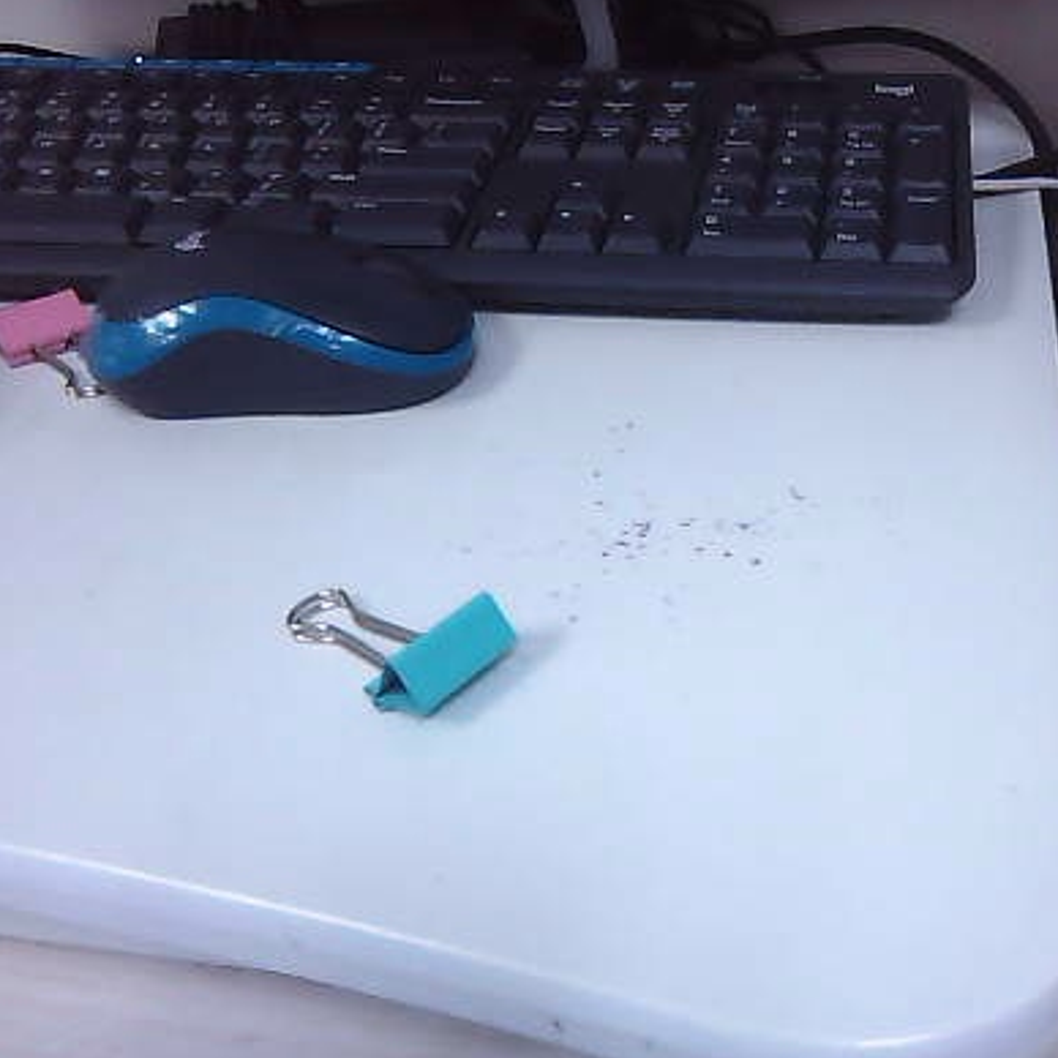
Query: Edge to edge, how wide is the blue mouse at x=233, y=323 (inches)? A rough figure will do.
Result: about 2 inches
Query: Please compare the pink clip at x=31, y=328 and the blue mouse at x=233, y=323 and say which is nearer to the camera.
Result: the blue mouse
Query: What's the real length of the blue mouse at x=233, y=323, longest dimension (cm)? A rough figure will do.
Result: about 9 centimeters
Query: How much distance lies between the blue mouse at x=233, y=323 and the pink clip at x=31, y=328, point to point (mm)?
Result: about 88 millimeters
